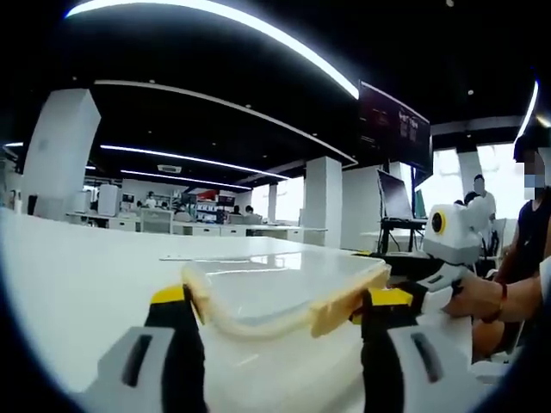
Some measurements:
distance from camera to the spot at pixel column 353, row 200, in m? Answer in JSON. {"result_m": 4.75}
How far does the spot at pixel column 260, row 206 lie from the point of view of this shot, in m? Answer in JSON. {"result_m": 5.75}
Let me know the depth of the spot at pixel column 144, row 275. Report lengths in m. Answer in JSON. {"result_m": 0.26}
